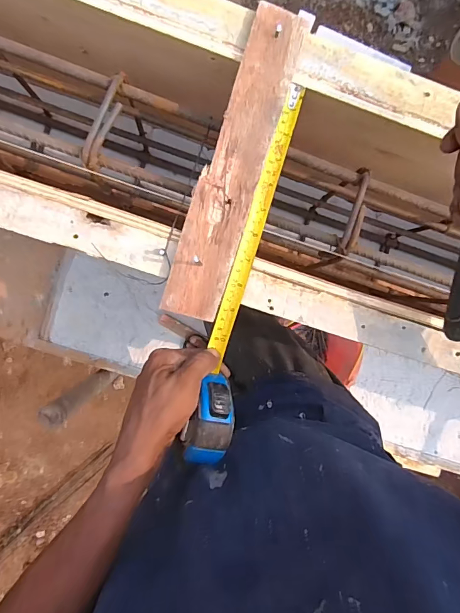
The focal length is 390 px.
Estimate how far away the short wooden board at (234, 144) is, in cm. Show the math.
Edges: (286, 9), (183, 316)
Real size ≈ 30.5 cm
Size in the image = sqrt((286 - 183)^2 + (316 - 9)^2) = 324 px
Depth = focal length * real size / size in the image = 390 * 30.5 / 324 = 36.7 cm
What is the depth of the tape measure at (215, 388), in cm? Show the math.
Edges: (303, 88), (196, 463)
Real size ≈ 37.4 cm
Size in the image = sqrt((303 - 196)^2 + (463 - 88)^2) = 390 px
Depth = focal length * real size / size in the image = 390 * 37.4 / 390 = 37.4 cm
